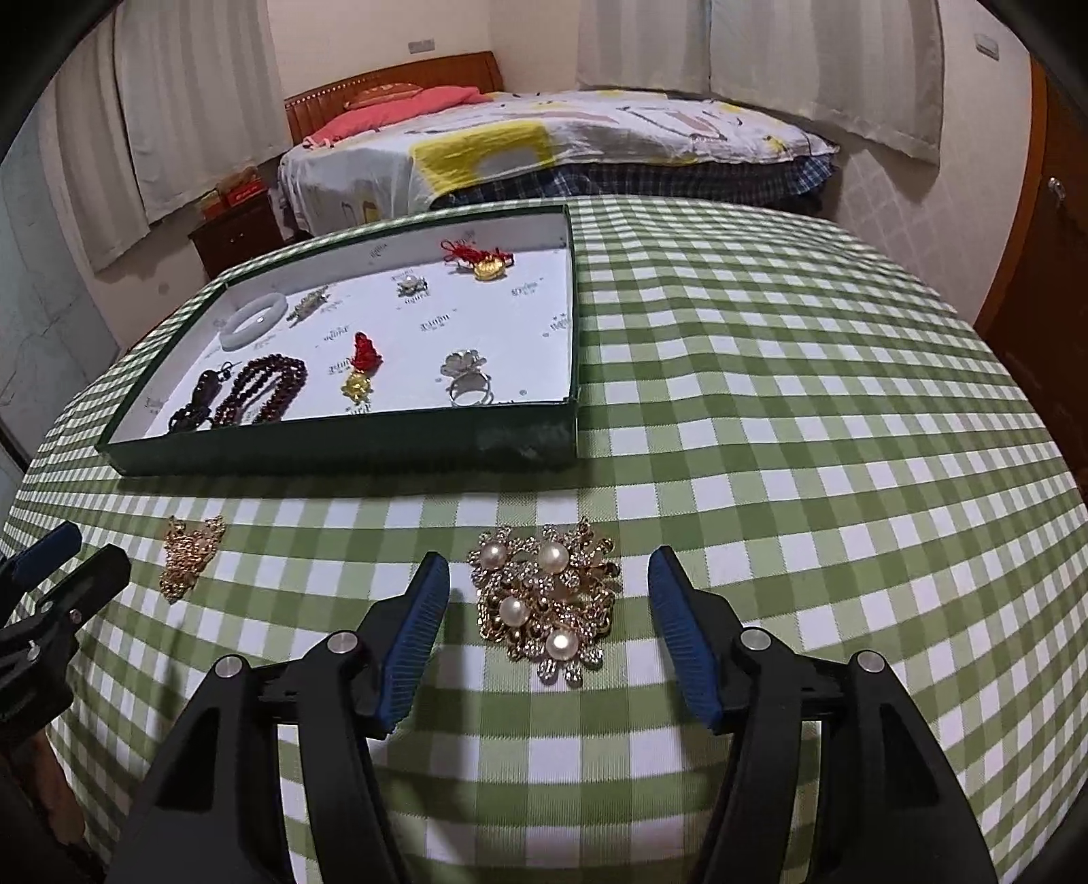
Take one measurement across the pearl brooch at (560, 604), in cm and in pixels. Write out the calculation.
Physical size ≈ 4.4 cm
Opposite edges: (477, 613), (616, 599)
Size in the image = √((616 − 477)² + (613 − 599)²) = 140 px
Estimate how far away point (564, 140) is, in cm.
51.1
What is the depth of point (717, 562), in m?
0.129
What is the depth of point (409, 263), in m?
0.290
